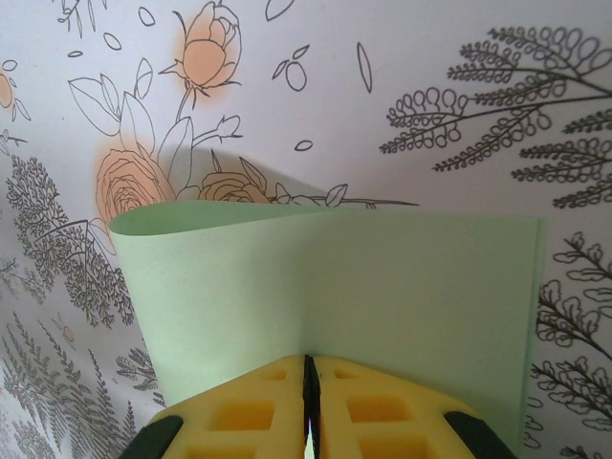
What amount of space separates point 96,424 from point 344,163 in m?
0.187

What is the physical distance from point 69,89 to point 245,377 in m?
0.103

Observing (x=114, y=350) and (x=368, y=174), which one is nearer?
(x=368, y=174)

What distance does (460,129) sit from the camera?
0.200 feet

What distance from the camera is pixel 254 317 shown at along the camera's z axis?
9.2 cm

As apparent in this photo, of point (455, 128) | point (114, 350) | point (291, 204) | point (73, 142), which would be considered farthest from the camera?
point (114, 350)

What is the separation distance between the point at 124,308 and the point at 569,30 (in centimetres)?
14.3

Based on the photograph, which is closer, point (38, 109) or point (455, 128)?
point (455, 128)

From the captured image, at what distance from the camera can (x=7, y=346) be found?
0.218 metres

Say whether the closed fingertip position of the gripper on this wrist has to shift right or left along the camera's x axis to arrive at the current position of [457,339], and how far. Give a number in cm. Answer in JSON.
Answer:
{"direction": "right", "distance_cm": 2.7}

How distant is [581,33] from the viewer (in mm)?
50

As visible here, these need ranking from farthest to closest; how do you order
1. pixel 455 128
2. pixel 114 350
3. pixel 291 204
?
1. pixel 114 350
2. pixel 291 204
3. pixel 455 128

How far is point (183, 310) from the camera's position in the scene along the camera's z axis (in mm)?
105

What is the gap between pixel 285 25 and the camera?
0.072m

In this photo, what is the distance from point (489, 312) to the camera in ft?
0.217

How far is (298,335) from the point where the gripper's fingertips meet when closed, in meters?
0.012

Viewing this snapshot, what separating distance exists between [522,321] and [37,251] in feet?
0.593

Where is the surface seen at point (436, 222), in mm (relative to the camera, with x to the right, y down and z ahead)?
(23, -1, 66)

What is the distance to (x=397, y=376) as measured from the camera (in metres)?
0.080

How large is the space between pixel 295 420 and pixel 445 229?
41 mm

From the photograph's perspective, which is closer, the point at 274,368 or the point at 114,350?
the point at 274,368

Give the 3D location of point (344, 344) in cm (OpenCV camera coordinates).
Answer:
(0.8, 2.6, 8.4)

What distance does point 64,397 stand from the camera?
0.627 feet

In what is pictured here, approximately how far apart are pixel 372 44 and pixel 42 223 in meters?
0.149

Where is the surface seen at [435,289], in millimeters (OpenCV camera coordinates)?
(24, 11, 69)

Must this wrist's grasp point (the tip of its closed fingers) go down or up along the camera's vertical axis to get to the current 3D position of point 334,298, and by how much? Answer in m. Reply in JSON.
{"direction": "up", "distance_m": 0.021}

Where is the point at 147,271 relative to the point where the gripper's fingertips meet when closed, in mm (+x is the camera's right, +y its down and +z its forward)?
(-48, -24, 14)
